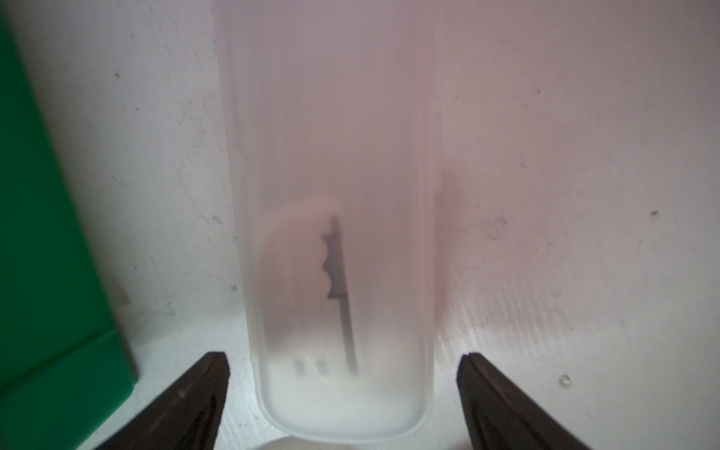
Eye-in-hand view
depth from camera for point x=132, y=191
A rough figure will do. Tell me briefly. Roughly 107 mm from the viewpoint.
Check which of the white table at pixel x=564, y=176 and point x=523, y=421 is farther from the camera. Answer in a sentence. That's the white table at pixel x=564, y=176.
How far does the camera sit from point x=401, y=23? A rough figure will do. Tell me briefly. About 99 mm from the camera.
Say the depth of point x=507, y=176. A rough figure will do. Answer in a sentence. I'd estimate 103 mm.
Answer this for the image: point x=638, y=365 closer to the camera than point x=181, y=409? No
